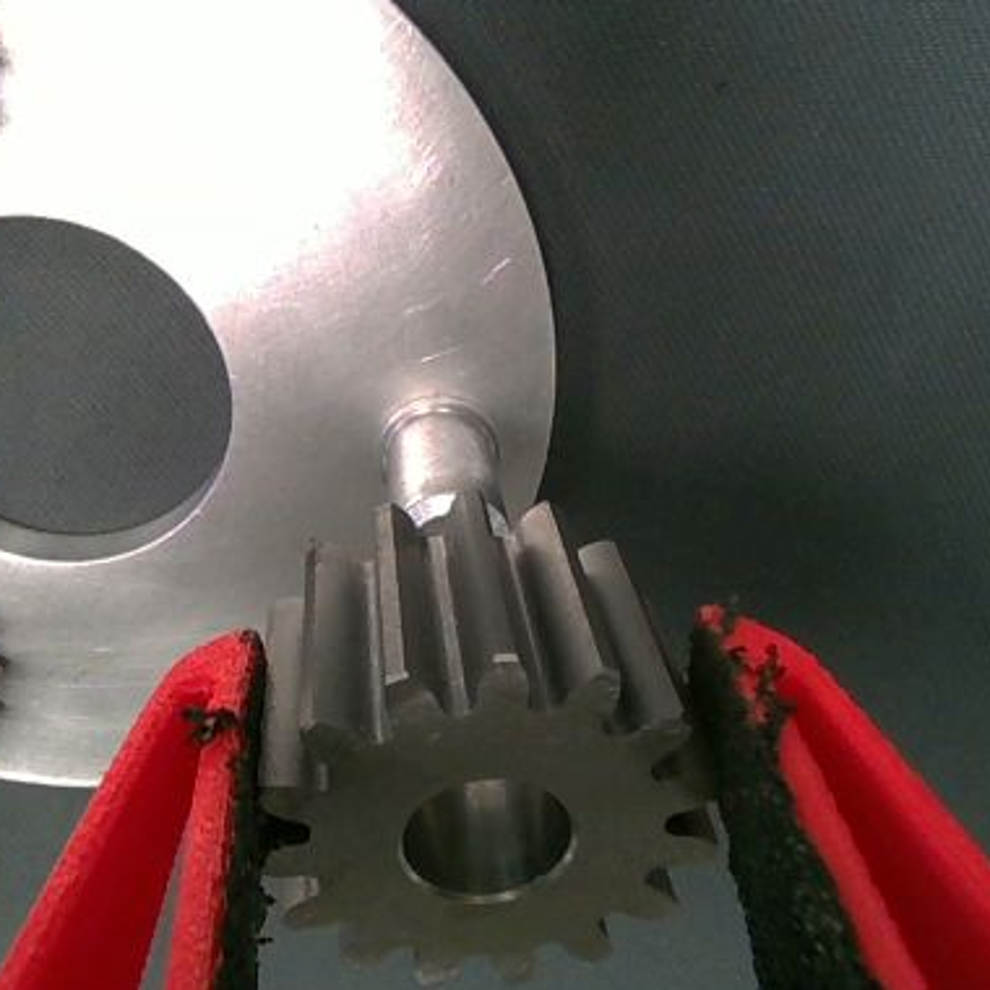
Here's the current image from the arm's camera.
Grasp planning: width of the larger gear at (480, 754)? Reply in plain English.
The true width of the larger gear at (480, 754) is 3.5 cm.
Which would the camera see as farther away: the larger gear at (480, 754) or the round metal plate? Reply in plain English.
Measured from the camera, the farther of the larger gear at (480, 754) and the round metal plate is the round metal plate.
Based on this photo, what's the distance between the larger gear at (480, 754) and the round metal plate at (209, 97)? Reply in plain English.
Measured point to point, the larger gear at (480, 754) and the round metal plate at (209, 97) are 7.9 cm apart.
